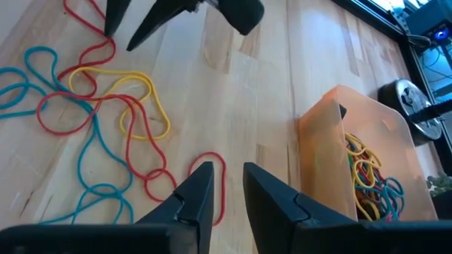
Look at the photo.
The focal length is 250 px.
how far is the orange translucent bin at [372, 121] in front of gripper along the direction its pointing 21.3 cm
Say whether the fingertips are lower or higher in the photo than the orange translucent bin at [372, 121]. lower
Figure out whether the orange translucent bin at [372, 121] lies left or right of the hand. right
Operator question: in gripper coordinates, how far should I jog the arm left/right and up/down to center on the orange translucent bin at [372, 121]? right: 20.5 cm, down: 4.2 cm
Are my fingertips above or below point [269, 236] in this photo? above
